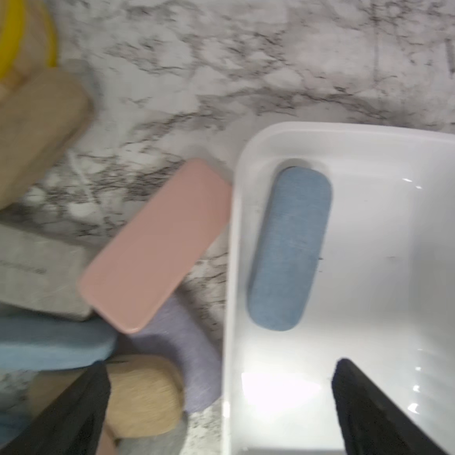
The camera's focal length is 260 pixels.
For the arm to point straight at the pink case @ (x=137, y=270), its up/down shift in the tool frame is 1.8 inches down.
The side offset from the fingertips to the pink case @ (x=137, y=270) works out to 2.5 inches left.
